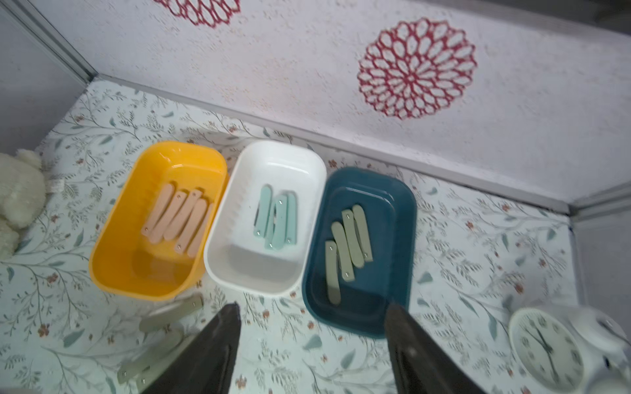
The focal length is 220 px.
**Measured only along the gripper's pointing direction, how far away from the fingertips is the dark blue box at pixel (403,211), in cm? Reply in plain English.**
The approach depth from the fingertips to the dark blue box at pixel (403,211) is about 29.9cm.

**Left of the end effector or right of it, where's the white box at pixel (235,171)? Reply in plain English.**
The lateral correction needed for the white box at pixel (235,171) is to the left.

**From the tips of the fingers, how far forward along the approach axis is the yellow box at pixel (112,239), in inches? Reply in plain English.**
For the fingertips to be even with the yellow box at pixel (112,239), the arm must advance 9.2in.

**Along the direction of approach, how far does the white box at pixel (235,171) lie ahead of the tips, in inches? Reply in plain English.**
The gripper's remaining advance to be level with the white box at pixel (235,171) is 12.0in.

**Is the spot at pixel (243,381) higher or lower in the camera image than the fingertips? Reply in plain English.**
The spot at pixel (243,381) is lower in the camera image.

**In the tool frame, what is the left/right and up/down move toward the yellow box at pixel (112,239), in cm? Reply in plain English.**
To line the gripper up with the yellow box at pixel (112,239) in its own frame, it should move 33.9cm to the left and 14.3cm down.

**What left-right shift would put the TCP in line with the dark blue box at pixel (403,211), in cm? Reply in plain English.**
To line the gripper up with the dark blue box at pixel (403,211), it needs to move 16.9cm to the right.

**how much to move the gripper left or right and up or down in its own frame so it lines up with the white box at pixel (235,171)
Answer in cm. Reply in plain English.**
The sideways and vertical offset from the gripper's axis to the white box at pixel (235,171) is 14.1cm to the left and 5.6cm down.

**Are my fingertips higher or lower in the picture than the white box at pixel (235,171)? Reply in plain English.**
The fingertips are lower in the picture.

